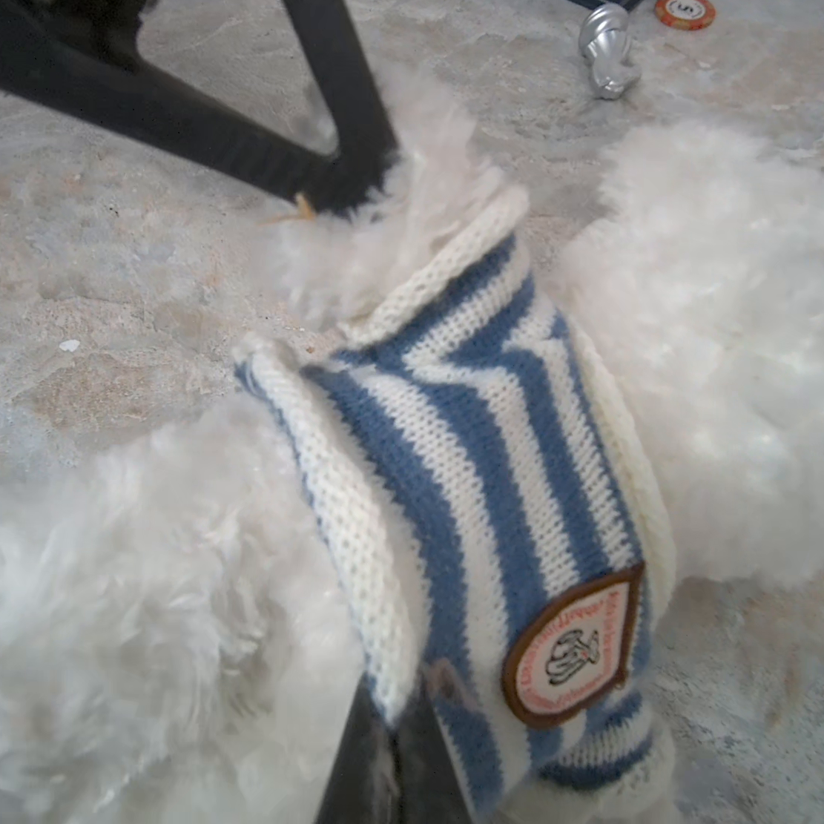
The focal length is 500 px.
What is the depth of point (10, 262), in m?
0.269
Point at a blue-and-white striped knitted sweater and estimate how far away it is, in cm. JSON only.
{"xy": [462, 408], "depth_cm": 9.7}
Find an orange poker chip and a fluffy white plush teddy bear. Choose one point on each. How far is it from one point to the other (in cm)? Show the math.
Orange poker chip: pixel (680, 10), depth: about 35.0 cm
Fluffy white plush teddy bear: pixel (87, 649), depth: about 9.0 cm
Offset in the image plane: about 40.1 cm
Depth offset = 35.0 - 9.0 = 26.0 cm
Straight-line distance = sqrt(offset in the image plane^2 + depth offset^2) = sqrt(40.1^2 + 26.0^2) = 47.8 cm
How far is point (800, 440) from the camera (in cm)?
11.5
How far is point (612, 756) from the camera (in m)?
0.129
